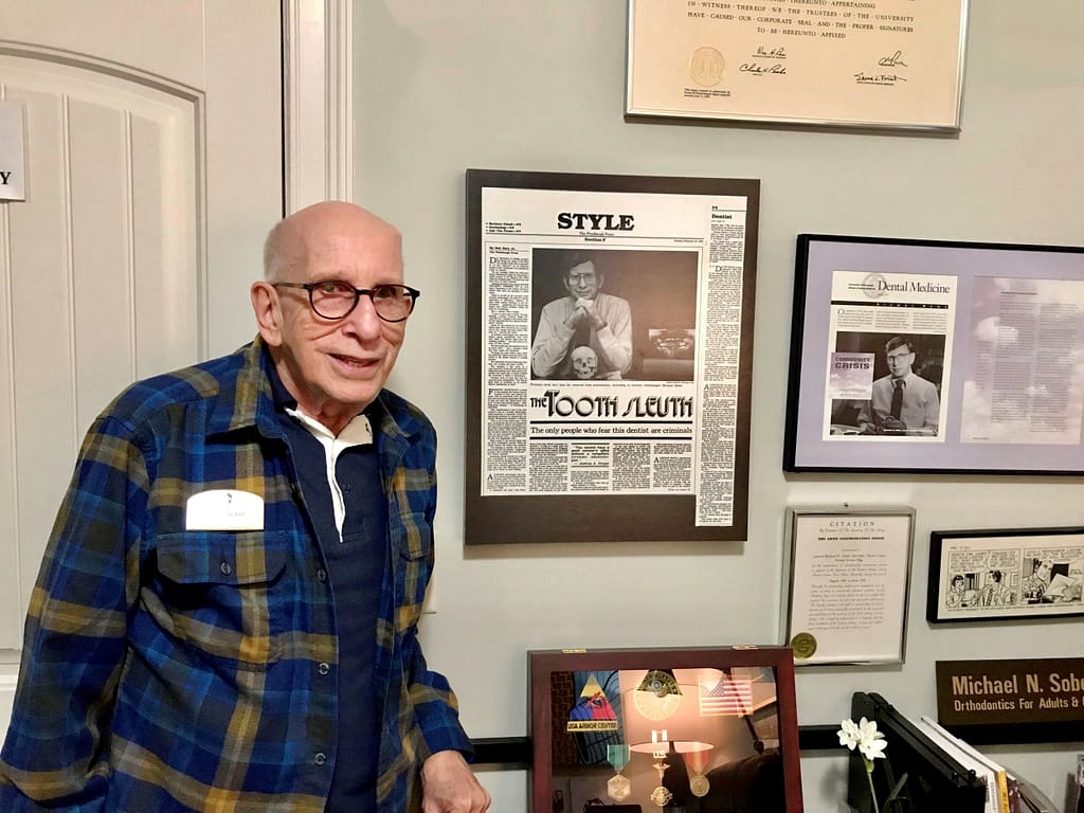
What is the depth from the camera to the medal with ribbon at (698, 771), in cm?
122.0
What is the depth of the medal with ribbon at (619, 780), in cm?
120.3
